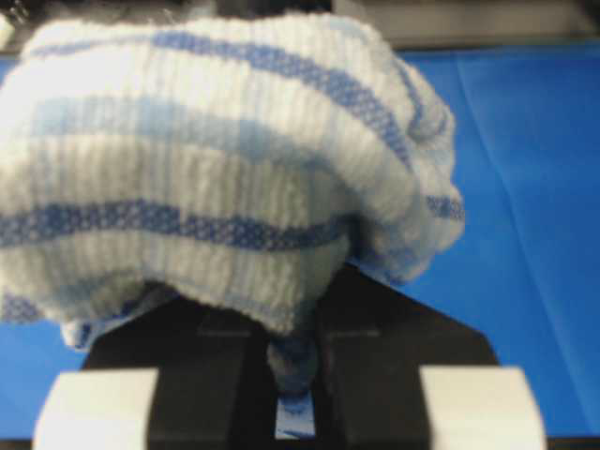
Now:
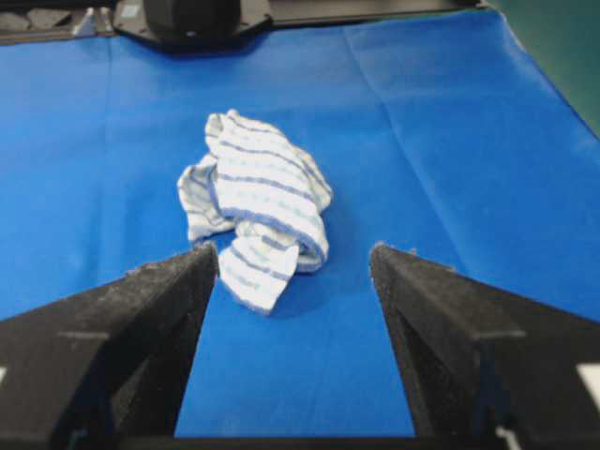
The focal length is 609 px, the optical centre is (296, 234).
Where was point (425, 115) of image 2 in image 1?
[559, 213]
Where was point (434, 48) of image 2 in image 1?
[571, 97]
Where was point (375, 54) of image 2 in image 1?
[496, 103]
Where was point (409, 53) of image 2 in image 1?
[538, 104]
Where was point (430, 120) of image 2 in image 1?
[566, 221]
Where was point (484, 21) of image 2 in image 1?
out of view
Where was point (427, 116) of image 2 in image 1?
[561, 215]
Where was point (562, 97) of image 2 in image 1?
out of view
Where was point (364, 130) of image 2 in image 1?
[481, 233]
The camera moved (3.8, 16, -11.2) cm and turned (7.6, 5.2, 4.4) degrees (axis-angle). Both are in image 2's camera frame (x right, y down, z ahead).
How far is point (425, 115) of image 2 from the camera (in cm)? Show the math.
In image 1: (559, 213)
Lens distortion: small
With the camera's turn undone = (559, 213) rotated by (-7.6, -5.2, -4.4) degrees = (497, 276)
Parallax in y = 276 - 115 = 161 px
Pixels from centre = 276 - 234 = 42 px
Depth = (focal length * move down - pixels from centre * move ahead) / parallax = (609 * 16 - 42 * (-11.2)) / 161 = (9744 - (-470.4)) / 161 = 10214.4 / 161 = 63.4 cm
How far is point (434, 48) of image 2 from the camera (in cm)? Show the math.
In image 1: (571, 97)
Lens distortion: small
With the camera's turn undone = (571, 97) rotated by (-7.6, -5.2, -4.4) degrees = (494, 166)
Parallax in y = 166 - 48 = 118 px
Pixels from centre = 166 - 234 = -68 px
Depth = (focal length * move down - pixels from centre * move ahead) / parallax = (609 * 16 - (-68) * (-11.2)) / 118 = (9744 - 761.6) / 118 = 8982.4 / 118 = 76.1 cm
